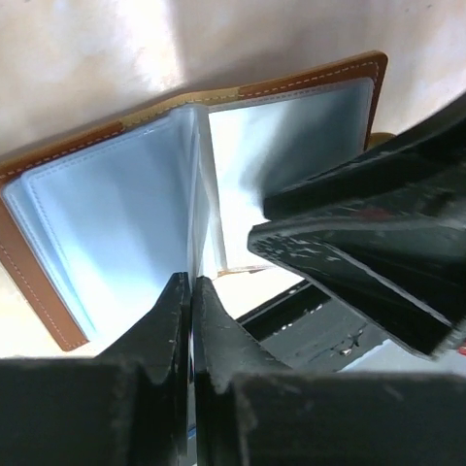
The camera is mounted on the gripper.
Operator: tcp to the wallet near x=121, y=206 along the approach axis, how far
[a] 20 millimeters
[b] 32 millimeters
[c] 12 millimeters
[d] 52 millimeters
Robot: b
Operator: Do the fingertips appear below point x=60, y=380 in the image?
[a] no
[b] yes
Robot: a
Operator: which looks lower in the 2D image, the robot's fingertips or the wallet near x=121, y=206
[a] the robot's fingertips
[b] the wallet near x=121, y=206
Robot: a
